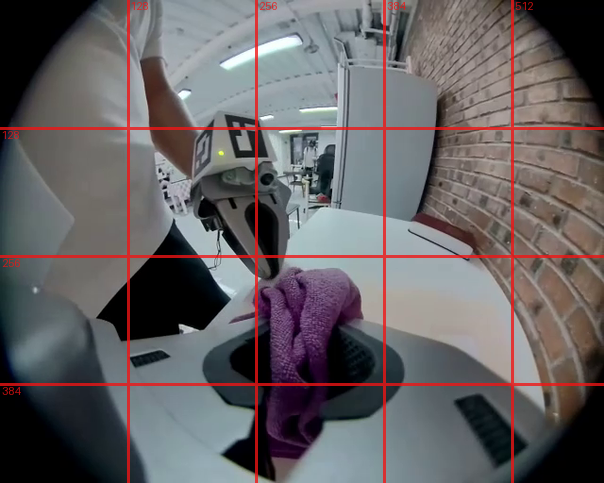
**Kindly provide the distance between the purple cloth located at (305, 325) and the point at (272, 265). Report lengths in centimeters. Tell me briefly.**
I'd say 10.2cm.

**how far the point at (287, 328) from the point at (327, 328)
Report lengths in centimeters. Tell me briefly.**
It's about 2.3cm.

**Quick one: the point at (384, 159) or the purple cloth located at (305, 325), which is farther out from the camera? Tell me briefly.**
the point at (384, 159)

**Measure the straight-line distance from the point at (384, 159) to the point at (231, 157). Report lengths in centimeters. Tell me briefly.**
Roughly 86.8cm in a straight line.

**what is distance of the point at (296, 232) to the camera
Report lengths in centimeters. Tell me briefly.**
40.8cm or so.

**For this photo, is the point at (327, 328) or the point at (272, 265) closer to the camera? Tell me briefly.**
the point at (327, 328)

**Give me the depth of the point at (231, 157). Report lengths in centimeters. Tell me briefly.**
Maybe 11.8cm.

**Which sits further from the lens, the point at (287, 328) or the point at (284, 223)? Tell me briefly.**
The point at (284, 223) lies farther out.

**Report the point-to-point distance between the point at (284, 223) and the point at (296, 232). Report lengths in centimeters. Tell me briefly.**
My estimate is 21.2cm.

